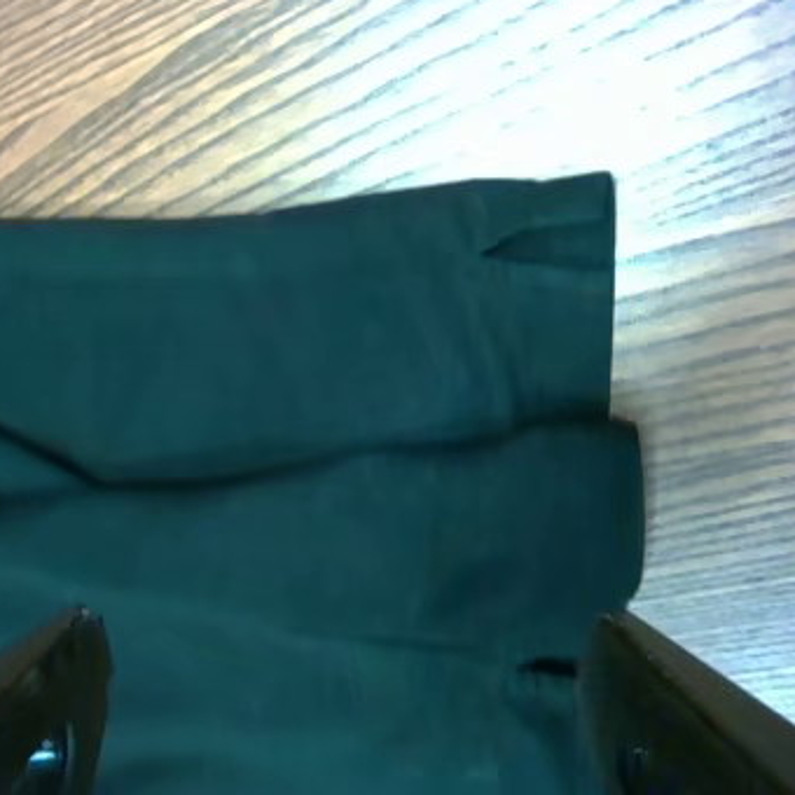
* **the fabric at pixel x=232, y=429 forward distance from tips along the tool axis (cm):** 18.8
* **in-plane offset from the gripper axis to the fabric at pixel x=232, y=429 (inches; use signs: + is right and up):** (-1.7, -2.9)
